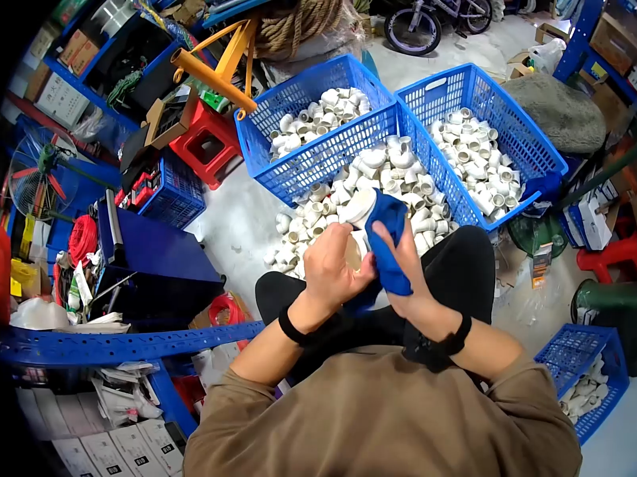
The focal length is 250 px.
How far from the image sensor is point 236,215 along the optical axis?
4.916ft

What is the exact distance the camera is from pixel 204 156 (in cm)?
178.5

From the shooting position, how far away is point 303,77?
43.65 inches

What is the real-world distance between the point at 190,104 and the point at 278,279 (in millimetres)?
1173

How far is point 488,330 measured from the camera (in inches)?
11.52

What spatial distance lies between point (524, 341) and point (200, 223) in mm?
2110

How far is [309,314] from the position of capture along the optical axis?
1.149ft

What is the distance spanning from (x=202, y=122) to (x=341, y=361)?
4.594 feet

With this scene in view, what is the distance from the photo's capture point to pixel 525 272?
3.063 feet

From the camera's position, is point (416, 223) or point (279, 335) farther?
point (416, 223)

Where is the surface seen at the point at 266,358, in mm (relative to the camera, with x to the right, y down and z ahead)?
(-89, 191, 356)

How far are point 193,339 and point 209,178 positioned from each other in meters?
1.18

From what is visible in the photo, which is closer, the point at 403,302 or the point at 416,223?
the point at 403,302

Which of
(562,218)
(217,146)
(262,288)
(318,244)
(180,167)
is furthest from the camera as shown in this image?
(217,146)

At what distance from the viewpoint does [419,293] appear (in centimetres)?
27.9

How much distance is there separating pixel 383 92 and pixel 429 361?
1043mm

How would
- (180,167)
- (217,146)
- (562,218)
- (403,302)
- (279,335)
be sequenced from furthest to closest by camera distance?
(217,146) → (180,167) → (562,218) → (279,335) → (403,302)

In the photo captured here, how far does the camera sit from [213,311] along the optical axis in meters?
1.18

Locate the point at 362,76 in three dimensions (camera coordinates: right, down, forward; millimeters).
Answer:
(195, -830, 1043)

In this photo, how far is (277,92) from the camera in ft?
3.76

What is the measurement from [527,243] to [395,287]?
1173 millimetres

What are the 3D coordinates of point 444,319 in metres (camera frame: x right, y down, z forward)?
(0.164, 0.109, 0.281)

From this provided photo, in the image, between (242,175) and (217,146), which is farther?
(217,146)
